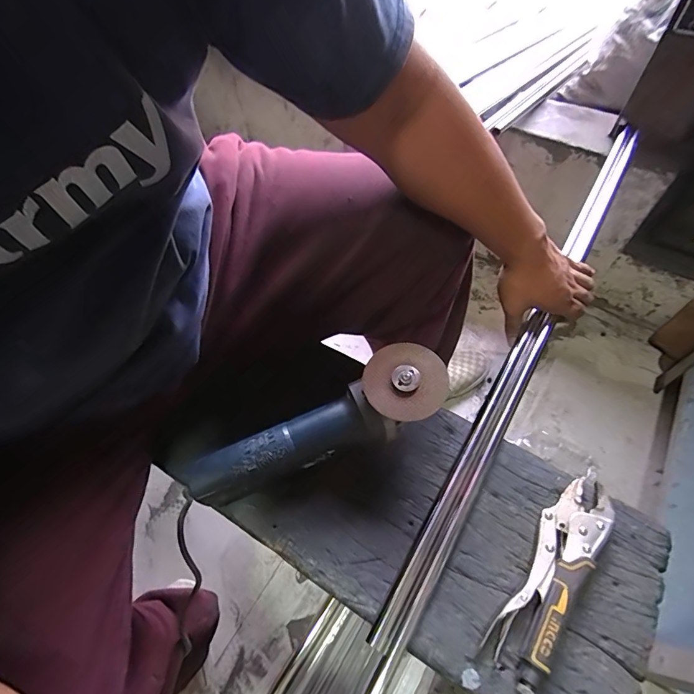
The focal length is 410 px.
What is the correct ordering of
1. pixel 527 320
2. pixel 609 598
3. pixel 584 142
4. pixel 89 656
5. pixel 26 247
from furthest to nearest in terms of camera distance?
1. pixel 584 142
2. pixel 527 320
3. pixel 609 598
4. pixel 89 656
5. pixel 26 247

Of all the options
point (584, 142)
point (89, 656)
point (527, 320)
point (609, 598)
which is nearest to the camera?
point (89, 656)

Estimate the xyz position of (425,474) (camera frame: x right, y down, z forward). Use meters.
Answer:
(0.091, 0.149, 0.482)

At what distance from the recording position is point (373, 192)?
45.1 centimetres

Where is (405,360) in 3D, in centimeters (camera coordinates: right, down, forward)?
(6.4, 1.5, 45.4)

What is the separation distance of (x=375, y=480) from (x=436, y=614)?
0.460 feet

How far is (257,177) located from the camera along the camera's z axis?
0.46m

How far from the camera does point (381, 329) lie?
539 millimetres

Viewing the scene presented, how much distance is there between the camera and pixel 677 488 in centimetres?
69.0

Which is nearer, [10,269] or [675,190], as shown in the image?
[10,269]

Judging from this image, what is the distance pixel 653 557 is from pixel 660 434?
533 mm

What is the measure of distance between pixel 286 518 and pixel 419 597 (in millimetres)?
161

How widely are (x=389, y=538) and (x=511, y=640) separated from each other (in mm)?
144

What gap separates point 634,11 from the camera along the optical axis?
34.25 inches

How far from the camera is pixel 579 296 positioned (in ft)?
1.83

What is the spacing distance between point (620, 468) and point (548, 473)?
49.0 cm

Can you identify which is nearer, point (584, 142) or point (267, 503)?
point (267, 503)

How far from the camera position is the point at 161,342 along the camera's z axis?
1.205 feet

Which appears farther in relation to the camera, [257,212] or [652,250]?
[652,250]

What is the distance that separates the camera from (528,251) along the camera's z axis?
48.9 cm

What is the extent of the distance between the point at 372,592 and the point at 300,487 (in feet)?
0.42

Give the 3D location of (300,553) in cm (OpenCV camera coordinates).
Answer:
(-5.1, 22.3, 44.4)

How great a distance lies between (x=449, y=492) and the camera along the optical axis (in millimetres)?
472
